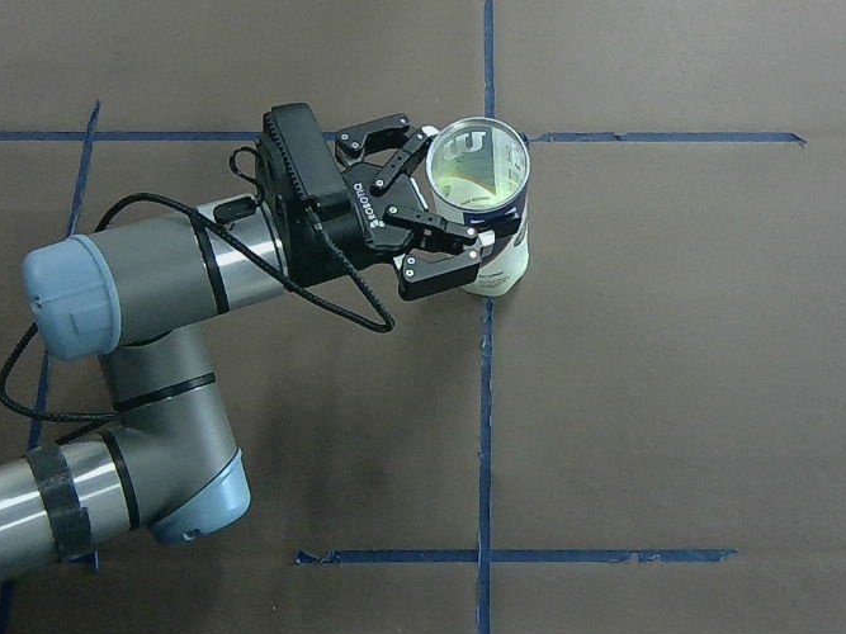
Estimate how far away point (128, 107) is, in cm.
90.2
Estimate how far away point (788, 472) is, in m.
0.79
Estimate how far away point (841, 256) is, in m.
0.86
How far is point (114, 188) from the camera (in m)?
0.87
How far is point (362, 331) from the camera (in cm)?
82.3
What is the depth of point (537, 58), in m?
0.93
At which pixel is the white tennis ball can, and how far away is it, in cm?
(480, 168), 74.0 cm
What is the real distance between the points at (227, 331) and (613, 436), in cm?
36.7
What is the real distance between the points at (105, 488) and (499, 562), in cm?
32.4
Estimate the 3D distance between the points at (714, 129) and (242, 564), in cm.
60.0
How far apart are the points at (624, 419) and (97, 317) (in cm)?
45.1
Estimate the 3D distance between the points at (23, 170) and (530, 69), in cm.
52.0
